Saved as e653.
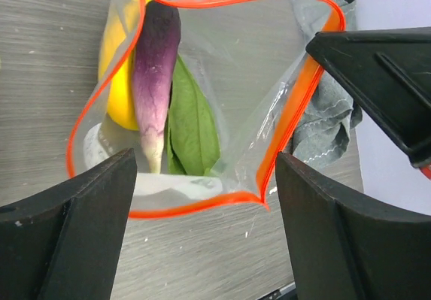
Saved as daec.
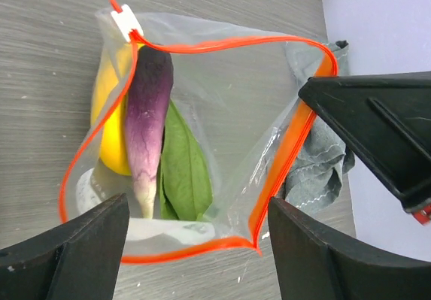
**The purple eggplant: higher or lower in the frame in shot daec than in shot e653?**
Lower

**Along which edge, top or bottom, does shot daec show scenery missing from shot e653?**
Top

